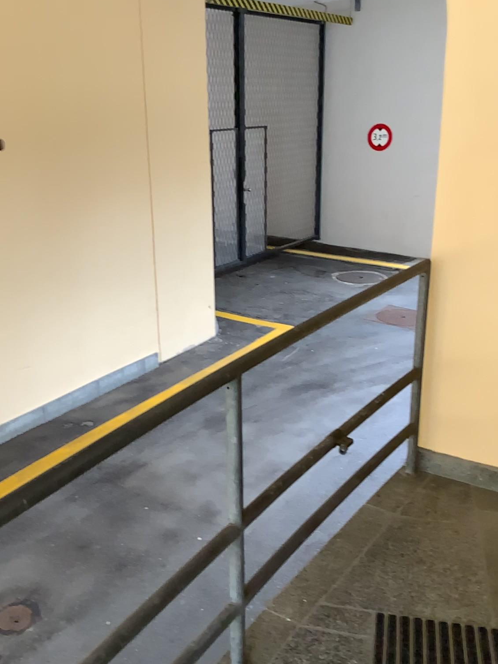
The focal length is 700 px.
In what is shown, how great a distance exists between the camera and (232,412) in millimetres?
1834

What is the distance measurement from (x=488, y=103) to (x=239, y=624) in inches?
77.4

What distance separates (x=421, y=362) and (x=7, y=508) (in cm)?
216

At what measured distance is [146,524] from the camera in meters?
4.20

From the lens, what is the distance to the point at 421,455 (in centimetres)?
314

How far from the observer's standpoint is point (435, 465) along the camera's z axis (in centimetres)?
310

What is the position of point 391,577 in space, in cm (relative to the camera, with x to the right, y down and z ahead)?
(48, 83, 238)

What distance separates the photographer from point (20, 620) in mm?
3479

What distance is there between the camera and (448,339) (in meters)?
2.89

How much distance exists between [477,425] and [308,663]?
1.33m

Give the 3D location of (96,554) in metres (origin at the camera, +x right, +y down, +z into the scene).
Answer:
(-0.86, 1.25, 3.95)

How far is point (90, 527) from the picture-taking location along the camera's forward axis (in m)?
4.14

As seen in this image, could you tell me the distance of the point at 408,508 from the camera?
282 cm

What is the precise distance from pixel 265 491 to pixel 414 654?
0.65 m

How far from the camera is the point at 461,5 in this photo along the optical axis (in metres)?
2.51

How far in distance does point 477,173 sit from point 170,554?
263cm

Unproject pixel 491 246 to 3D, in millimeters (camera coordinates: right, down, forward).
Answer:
(923, -326, 2694)
